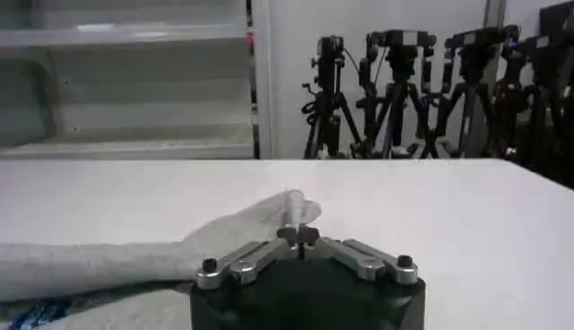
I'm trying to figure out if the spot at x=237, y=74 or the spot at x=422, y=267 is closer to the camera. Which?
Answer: The spot at x=422, y=267
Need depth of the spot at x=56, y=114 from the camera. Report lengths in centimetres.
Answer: 127.3 centimetres
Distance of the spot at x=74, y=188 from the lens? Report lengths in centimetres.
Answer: 46.0 centimetres
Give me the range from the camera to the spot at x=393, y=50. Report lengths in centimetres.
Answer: 104.9 centimetres
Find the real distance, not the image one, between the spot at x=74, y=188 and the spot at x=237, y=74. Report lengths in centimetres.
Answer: 90.9 centimetres
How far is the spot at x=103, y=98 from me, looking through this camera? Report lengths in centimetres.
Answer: 127.2 centimetres
